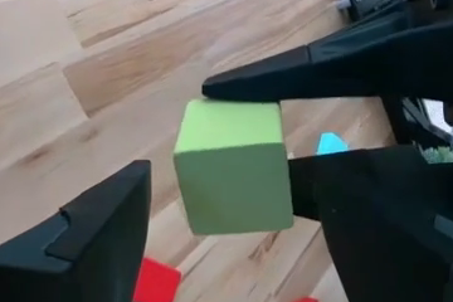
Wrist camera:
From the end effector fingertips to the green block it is 1 centimeter.
